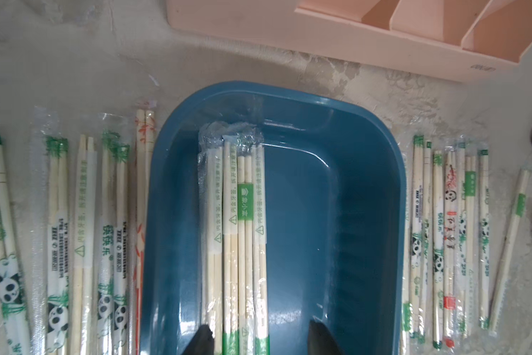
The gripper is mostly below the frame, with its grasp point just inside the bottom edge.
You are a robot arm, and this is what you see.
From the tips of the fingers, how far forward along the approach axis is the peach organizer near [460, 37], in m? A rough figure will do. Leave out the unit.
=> 0.18
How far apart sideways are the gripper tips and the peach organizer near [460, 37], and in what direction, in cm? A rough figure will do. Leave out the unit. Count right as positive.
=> +17
